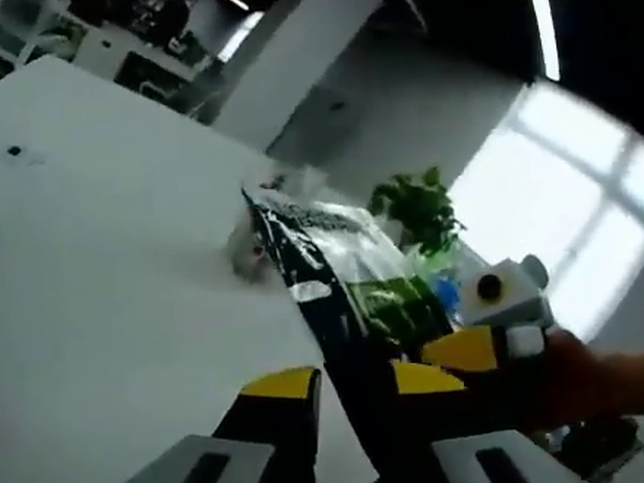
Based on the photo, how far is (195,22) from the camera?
13.762ft

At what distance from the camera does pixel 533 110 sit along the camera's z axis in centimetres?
206.8

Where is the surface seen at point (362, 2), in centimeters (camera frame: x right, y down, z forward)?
(35.2, -244.0, 246.8)

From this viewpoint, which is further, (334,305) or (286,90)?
(286,90)

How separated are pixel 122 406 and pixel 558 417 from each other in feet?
1.145

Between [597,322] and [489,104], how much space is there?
6.891ft

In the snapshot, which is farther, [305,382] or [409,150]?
[409,150]

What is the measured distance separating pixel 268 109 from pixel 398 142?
52.53 inches

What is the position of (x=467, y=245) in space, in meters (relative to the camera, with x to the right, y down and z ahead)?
(1.162, 0.040, 2.298)

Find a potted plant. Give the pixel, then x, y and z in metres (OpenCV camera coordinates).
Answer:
(420, 201), at (0.365, -0.148, 1.104)

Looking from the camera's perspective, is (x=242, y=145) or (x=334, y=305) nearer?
(x=334, y=305)

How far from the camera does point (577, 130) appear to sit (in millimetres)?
1792

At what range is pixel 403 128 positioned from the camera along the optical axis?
2.860 metres

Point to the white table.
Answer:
(69,252)

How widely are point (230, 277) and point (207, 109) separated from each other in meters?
2.806

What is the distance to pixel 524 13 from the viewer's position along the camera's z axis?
64.97 inches

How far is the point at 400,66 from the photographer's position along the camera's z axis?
9.936 feet

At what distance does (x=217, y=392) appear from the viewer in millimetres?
261

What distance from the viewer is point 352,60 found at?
11.395 ft
